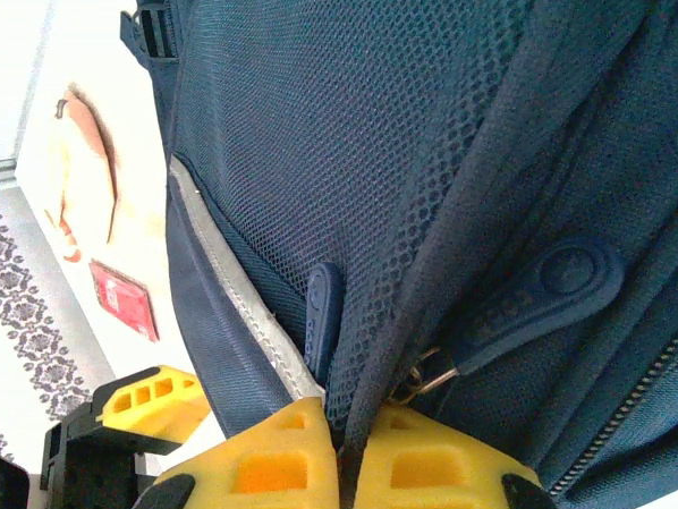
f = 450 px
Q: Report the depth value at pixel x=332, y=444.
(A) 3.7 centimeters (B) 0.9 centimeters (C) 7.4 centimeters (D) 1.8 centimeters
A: C
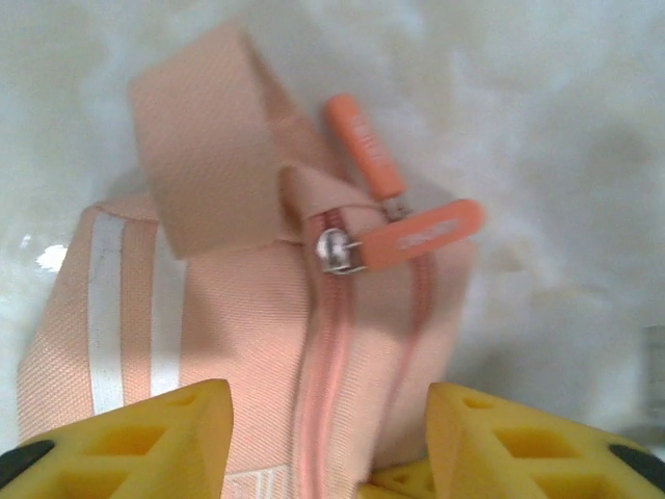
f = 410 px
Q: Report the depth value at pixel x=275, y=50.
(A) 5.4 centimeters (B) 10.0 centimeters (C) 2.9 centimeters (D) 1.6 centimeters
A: B
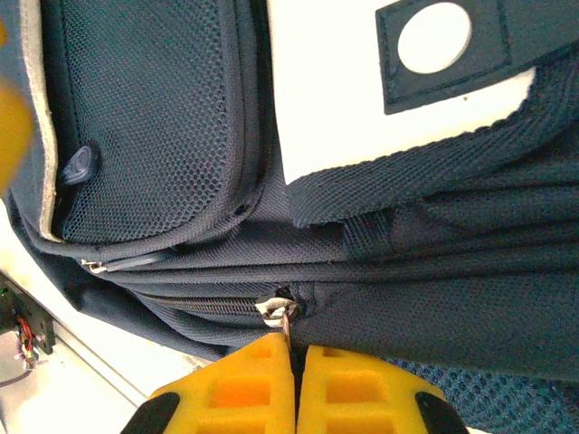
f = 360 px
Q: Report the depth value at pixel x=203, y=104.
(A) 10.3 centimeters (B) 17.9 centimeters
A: A
